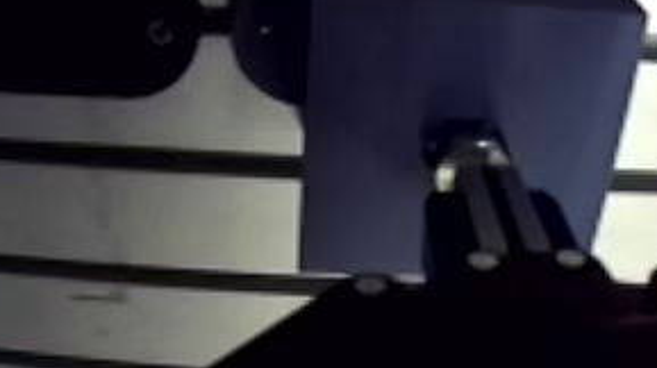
Prompt: Which of the two, pixel x=253, y=39 or pixel x=483, y=232, is further from the camera?
Response: pixel x=253, y=39

Prompt: the depth at pixel x=3, y=180? Say it as you would aloud.
Response: two hundred eighty-eight millimetres

Prompt: Which is the more distant of pixel x=142, y=207 and pixel x=371, y=164?
Response: pixel x=142, y=207

Prompt: Along the viewing direction, how far away is pixel x=130, y=239? Say it as you would aloud.
Response: three hundred one millimetres

Prompt: What's the depth of pixel x=458, y=166 in this frame? Say it as you would aloud.
Response: one hundred seventy-seven millimetres

